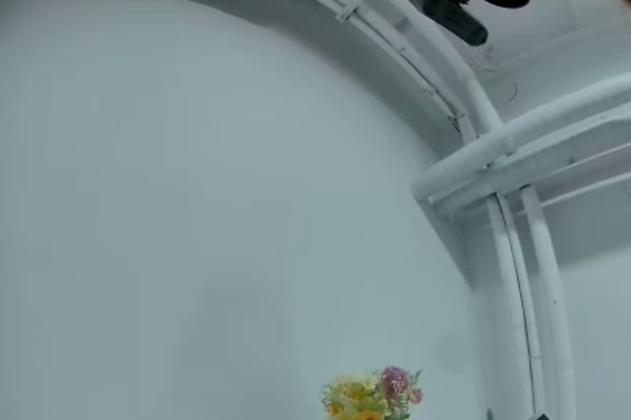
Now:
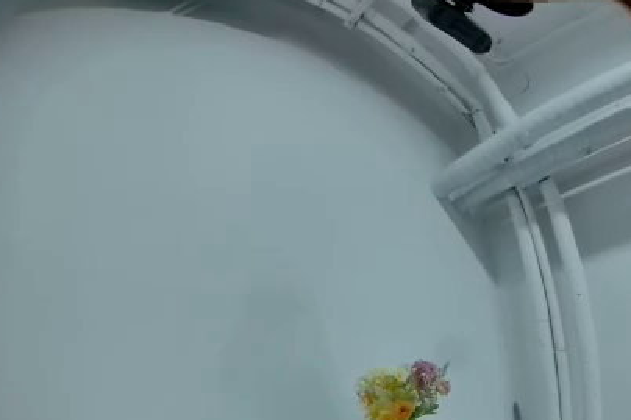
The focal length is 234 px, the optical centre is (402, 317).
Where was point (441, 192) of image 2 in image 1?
[421, 195]
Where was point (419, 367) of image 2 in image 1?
[389, 374]
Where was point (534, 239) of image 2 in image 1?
[513, 246]
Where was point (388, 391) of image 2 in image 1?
[354, 399]
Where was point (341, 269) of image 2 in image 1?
[311, 267]
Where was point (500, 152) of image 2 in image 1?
[483, 157]
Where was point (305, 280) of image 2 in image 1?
[271, 277]
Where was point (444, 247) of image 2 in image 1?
[421, 250]
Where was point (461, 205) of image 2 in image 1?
[441, 208]
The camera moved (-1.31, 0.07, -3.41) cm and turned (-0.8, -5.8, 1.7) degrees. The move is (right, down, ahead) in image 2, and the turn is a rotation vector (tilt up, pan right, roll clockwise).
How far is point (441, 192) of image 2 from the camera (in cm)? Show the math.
Match in image 1: (421, 195)
Lens distortion: too large to triangulate
Estimated depth ≈ 115.3 cm
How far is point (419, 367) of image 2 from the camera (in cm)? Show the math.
Match in image 1: (389, 374)
Lens distortion: small
Corrected for the turn = (389, 374) rotated by (0.8, 5.8, -1.7) degrees = (414, 371)
Shift in x = 414 − 419 = -5 px, too small to triangulate
Estimated depth ≈ 54.1 cm
